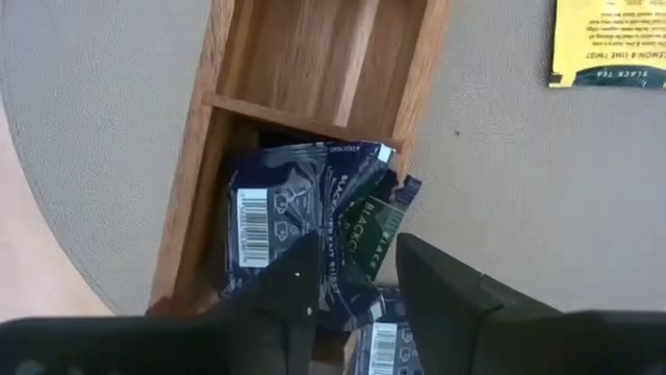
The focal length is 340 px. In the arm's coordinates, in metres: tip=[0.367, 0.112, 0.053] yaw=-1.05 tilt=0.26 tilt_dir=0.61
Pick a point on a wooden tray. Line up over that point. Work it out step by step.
Wooden tray: pixel (316, 104)
Spot straight below the gripper: (362, 245)
Gap right in the picture: about -0.018 m
Gap up in the picture: about 0.053 m
Picture right, in the arm's axes = (cos(yaw), sin(yaw)) = (cos(-1.05), sin(-1.05)) = (0.498, -0.867)
Picture up, in the arm's axes = (-sin(yaw), cos(yaw)) = (0.867, 0.498)
Move = gap right * picture right + gap up * picture up = -0.018 * (0.498, -0.867) + 0.053 * (0.867, 0.498) = (0.037, 0.042) m
Goal = tip + move = (0.367, 0.112) + (0.037, 0.042) = (0.404, 0.154) m
Length of the move = sqrt(0.037^2 + 0.042^2) = 0.056 m
Lined up before moving (within 0.02 m)? 0.056 >= 0.02, so no
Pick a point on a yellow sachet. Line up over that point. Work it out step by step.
Yellow sachet: pixel (610, 42)
Spot straight below the gripper: (362, 245)
Gap right in the picture: about 0.118 m
Gap up in the picture: about 0.083 m
Picture right, in the arm's axes = (cos(yaw), sin(yaw)) = (cos(-1.05), sin(-1.05)) = (0.498, -0.867)
Picture up, in the arm's axes = (-sin(yaw), cos(yaw)) = (0.867, 0.498)
Move = gap right * picture right + gap up * picture up = 0.118 * (0.498, -0.867) + 0.083 * (0.867, 0.498) = (0.131, -0.061) m
Goal = tip + move = (0.367, 0.112) + (0.131, -0.061) = (0.498, 0.051) m
Length of the move = sqrt(0.131^2 + (-0.061)^2) = 0.145 m
Lined up before moving (within 0.02 m)? 0.145 >= 0.02, so no
